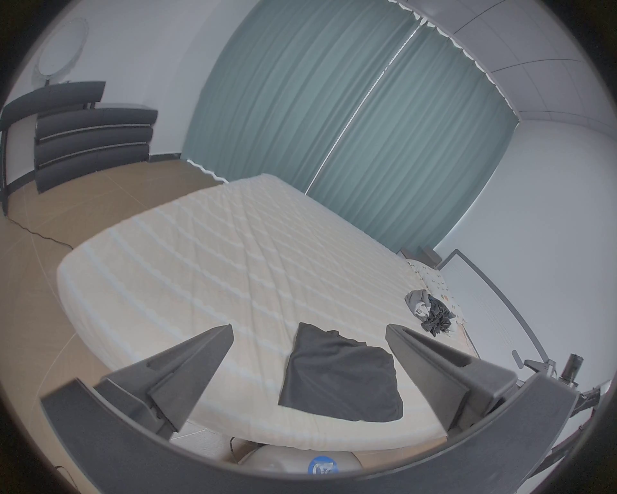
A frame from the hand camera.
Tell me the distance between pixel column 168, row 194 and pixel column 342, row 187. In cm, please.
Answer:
159.9 centimeters
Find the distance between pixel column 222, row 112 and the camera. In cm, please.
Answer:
136.4 centimeters
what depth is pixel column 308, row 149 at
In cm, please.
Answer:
151.8 centimeters
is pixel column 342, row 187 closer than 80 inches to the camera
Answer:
Yep
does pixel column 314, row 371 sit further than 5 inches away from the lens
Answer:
Yep
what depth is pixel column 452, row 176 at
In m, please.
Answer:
1.383 meters
